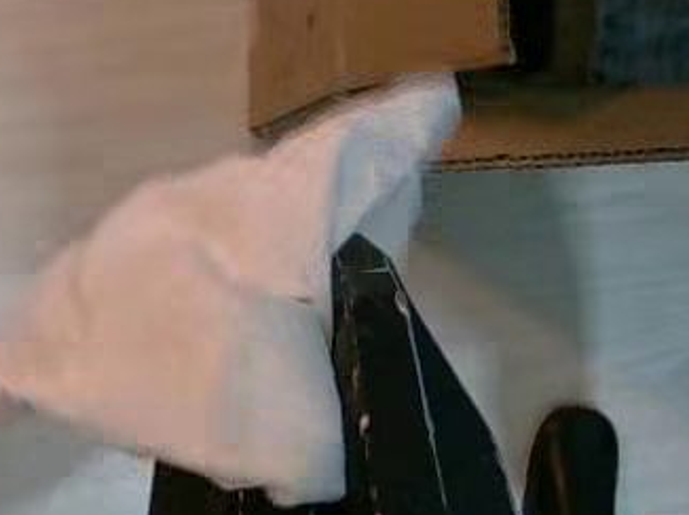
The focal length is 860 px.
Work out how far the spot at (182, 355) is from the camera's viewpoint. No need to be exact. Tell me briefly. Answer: The spot at (182, 355) lies at roughly 3 in from the camera.
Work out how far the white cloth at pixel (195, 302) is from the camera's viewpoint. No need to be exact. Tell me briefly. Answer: The white cloth at pixel (195, 302) lies at roughly 3 in from the camera.
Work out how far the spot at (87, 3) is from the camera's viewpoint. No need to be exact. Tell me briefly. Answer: The spot at (87, 3) lies at roughly 24 in from the camera.
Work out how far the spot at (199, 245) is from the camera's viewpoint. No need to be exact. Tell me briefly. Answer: The spot at (199, 245) lies at roughly 3 in from the camera.
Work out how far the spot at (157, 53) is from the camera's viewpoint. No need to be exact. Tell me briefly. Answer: The spot at (157, 53) lies at roughly 24 in from the camera.
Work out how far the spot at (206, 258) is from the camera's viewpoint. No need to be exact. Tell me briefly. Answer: The spot at (206, 258) lies at roughly 3 in from the camera.
